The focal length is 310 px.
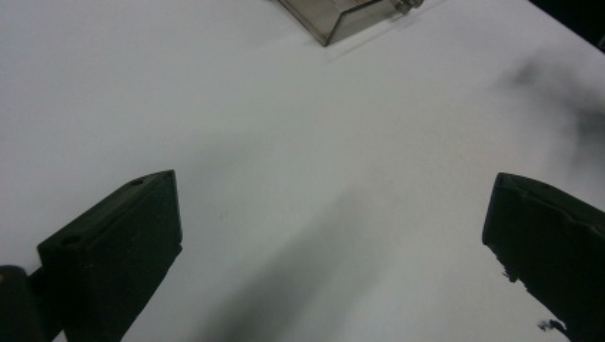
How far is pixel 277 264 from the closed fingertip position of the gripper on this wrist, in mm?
55

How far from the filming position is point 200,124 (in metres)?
0.171

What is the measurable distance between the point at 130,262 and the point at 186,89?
0.442 feet

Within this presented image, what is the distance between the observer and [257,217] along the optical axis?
154 mm

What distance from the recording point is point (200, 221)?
144 mm

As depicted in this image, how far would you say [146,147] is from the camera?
6.11 inches

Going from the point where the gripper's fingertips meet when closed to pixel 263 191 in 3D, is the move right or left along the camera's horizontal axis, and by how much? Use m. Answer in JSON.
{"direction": "left", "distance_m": 0.031}

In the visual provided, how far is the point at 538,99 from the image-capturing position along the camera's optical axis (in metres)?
0.303

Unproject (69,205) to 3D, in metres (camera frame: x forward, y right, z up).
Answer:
(0.131, -0.099, -0.015)

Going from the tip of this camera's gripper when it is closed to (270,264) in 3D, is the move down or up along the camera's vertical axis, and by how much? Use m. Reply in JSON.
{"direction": "down", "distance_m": 0.037}

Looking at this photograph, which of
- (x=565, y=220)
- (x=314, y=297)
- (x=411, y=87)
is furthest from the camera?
(x=411, y=87)

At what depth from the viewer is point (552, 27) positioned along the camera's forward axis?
407 mm

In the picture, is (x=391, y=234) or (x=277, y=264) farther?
(x=391, y=234)

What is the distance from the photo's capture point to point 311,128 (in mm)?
195

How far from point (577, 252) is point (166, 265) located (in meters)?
0.095

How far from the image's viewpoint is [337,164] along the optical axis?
186 millimetres

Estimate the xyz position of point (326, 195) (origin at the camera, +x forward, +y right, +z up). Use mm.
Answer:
(173, 14, -14)

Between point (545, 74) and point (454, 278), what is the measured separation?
0.964ft

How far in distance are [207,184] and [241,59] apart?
9.7cm

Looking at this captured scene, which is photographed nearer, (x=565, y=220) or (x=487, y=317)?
(x=565, y=220)

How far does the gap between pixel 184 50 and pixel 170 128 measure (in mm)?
63

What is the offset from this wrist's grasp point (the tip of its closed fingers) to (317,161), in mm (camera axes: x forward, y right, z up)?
(71, -1, 12)

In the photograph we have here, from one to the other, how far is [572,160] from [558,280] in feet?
0.897

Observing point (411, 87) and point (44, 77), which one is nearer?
point (44, 77)

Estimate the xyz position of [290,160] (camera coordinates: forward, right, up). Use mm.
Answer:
(178, -6, 6)

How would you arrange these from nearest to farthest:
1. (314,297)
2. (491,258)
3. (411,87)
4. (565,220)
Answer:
(565,220)
(314,297)
(491,258)
(411,87)

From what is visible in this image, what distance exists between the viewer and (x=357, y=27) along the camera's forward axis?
0.255 meters
